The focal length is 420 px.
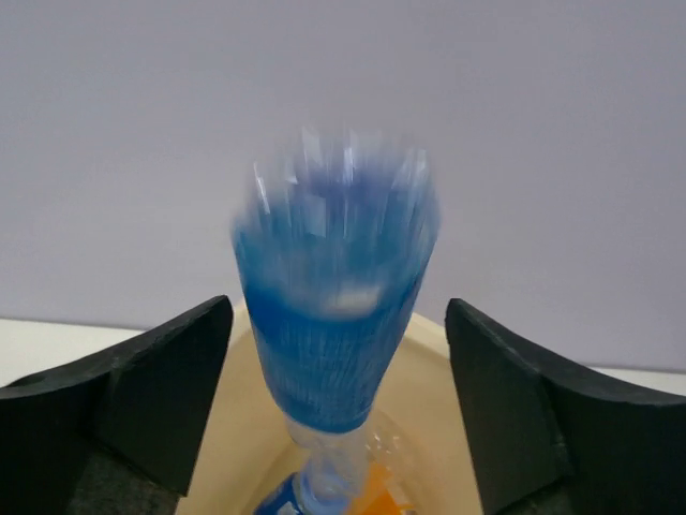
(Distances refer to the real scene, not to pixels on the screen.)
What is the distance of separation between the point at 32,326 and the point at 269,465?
0.395m

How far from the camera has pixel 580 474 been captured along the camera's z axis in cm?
6.4

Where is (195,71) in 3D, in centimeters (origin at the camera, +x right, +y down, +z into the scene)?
(-11.2, -13.1, 29.9)

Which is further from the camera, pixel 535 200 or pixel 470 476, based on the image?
pixel 535 200

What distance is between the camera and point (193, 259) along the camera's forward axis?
0.450 m

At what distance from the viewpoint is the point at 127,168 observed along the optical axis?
368 mm

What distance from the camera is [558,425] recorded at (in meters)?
0.069

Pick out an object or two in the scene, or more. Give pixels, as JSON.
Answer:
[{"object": "orange bottle", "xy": [377, 496]}, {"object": "blurred blue-labelled bottle", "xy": [334, 311]}]

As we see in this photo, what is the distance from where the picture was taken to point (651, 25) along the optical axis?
0.256 metres

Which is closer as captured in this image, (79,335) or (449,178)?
(449,178)

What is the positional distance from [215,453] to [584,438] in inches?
11.01

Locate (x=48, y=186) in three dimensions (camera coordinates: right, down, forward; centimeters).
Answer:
(-28.4, -6.4, 38.8)

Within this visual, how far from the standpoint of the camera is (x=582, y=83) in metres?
0.285

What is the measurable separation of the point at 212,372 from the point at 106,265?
0.406m

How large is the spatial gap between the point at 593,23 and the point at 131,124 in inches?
13.30

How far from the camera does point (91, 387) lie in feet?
0.242

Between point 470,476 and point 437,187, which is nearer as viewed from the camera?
point 470,476

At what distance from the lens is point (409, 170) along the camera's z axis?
1.123 feet
